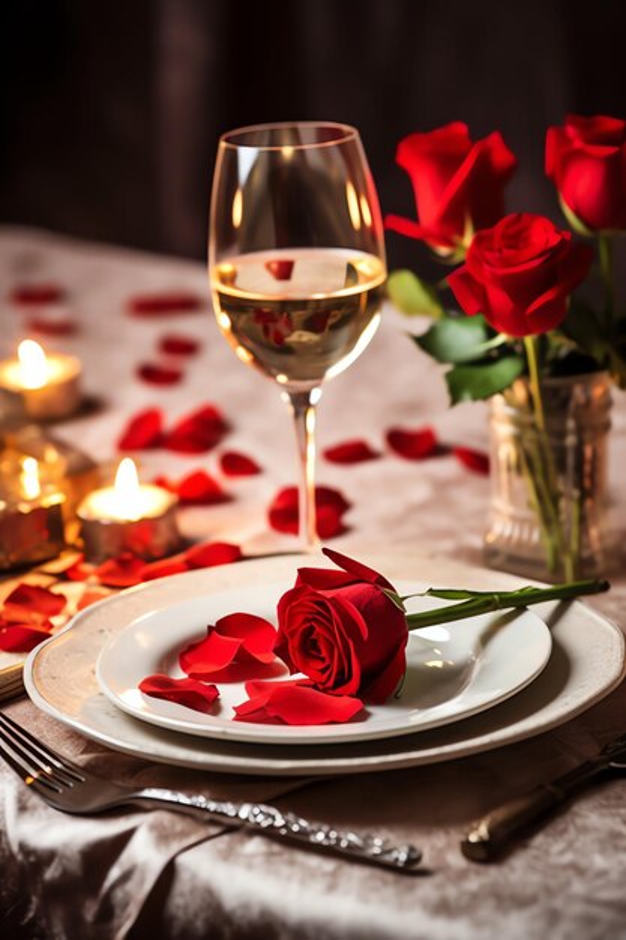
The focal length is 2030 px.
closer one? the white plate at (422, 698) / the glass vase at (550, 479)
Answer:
the white plate
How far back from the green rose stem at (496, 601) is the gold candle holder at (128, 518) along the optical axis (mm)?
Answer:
approx. 210 millimetres
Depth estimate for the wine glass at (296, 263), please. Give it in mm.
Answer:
approx. 1028 millimetres
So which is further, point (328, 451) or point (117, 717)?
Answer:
point (328, 451)
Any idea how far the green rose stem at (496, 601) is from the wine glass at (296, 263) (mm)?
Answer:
approx. 214 millimetres
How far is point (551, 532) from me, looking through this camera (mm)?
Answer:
approx. 1078 millimetres
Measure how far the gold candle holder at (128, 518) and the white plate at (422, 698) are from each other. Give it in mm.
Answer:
approx. 306 millimetres
